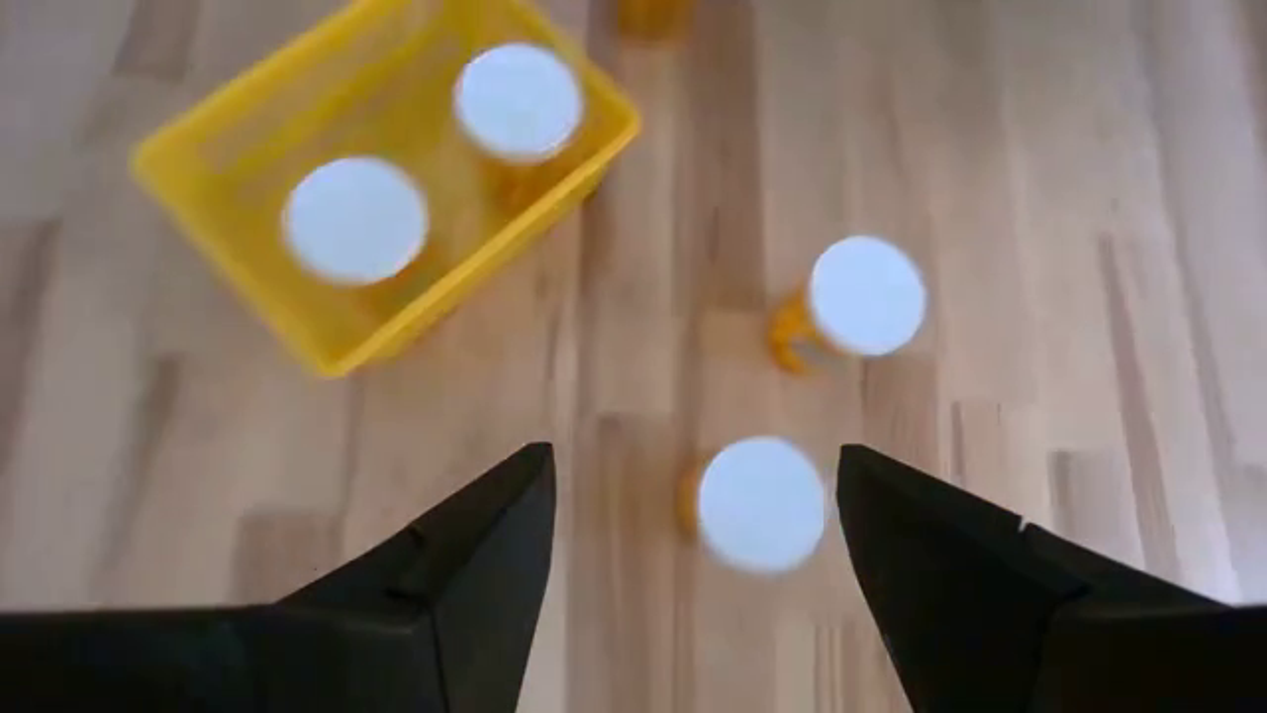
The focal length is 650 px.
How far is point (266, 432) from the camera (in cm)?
26.3
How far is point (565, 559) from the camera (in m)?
0.266
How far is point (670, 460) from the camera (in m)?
0.280
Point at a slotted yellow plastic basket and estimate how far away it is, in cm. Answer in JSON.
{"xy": [349, 96], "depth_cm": 27.7}
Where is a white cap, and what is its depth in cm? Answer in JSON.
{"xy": [353, 218], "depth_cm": 21.7}
